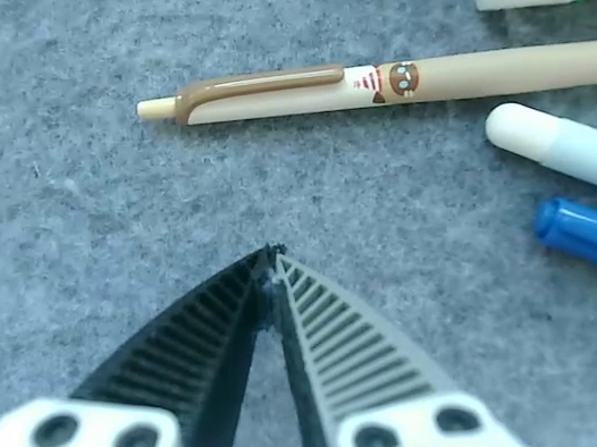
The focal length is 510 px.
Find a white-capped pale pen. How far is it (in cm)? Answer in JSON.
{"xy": [570, 153], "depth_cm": 12.6}
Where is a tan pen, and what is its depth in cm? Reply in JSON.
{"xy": [400, 81], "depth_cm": 13.4}
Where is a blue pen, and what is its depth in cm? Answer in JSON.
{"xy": [593, 238], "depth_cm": 12.3}
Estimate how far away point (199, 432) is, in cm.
8.0
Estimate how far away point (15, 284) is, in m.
0.156
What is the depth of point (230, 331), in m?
0.103
